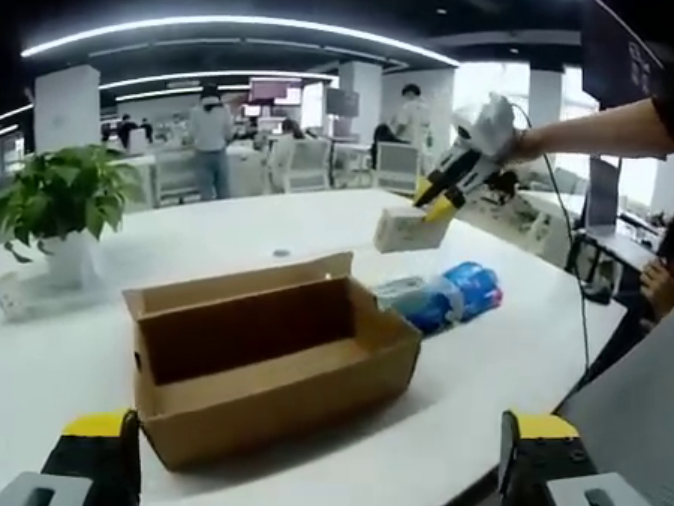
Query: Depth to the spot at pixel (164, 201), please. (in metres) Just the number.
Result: 3.01
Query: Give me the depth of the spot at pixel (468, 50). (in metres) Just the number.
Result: 4.94
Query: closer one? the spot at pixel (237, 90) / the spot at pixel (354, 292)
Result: spot at pixel (354, 292)
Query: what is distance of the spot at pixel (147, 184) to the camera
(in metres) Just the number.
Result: 2.78
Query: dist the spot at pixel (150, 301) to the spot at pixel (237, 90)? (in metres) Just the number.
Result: 6.55
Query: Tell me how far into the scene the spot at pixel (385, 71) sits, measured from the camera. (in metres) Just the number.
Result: 6.79
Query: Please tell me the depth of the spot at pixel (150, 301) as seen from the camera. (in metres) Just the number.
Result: 0.44
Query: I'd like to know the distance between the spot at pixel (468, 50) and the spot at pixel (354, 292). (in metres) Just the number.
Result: 6.61
